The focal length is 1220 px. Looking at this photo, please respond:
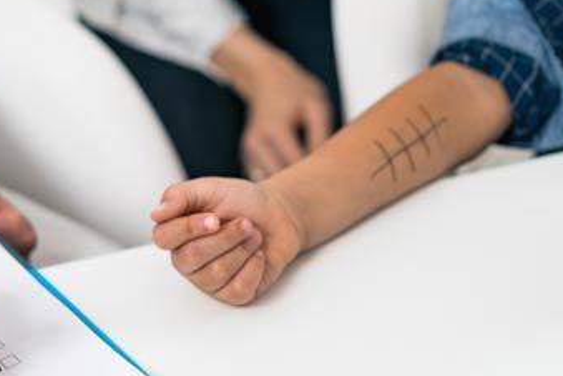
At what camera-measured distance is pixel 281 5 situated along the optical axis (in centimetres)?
136

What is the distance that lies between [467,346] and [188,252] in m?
0.16

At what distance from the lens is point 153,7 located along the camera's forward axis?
4.28 feet

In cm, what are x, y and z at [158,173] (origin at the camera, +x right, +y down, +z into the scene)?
(-10, -1, 95)

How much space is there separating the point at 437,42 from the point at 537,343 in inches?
17.4

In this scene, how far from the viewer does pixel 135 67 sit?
1336mm

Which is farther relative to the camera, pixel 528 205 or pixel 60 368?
pixel 528 205

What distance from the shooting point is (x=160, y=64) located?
133 centimetres

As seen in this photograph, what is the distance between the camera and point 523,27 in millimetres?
888

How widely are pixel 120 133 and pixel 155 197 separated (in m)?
0.06

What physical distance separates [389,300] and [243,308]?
0.26ft

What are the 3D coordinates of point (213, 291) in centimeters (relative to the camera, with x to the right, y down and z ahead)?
(-4, 6, 67)

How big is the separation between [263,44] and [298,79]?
0.06 m

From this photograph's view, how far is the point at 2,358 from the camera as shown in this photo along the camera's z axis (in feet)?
2.05

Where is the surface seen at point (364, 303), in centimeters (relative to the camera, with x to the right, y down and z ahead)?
(5, 6, 67)

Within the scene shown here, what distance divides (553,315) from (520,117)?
9.7 inches

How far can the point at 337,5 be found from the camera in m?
1.04

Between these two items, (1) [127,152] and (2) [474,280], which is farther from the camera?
(1) [127,152]

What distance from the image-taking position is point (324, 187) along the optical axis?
734 millimetres

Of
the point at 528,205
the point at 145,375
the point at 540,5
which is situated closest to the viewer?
the point at 145,375

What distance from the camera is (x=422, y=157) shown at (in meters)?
0.78

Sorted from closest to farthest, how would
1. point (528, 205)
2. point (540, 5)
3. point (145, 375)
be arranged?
point (145, 375) → point (528, 205) → point (540, 5)
